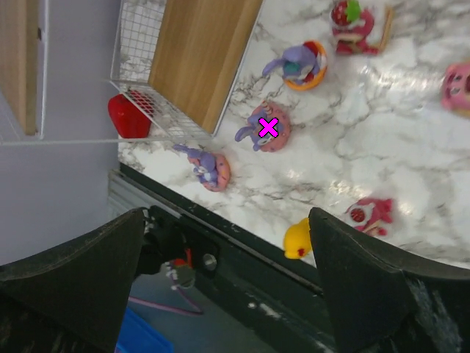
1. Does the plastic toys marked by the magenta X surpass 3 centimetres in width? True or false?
true
